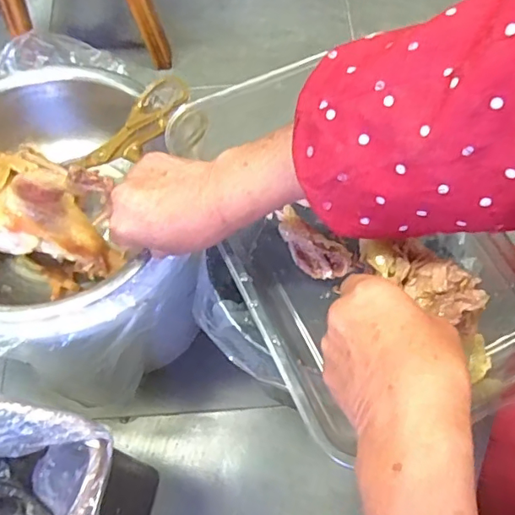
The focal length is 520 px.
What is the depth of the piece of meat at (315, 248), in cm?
46.7
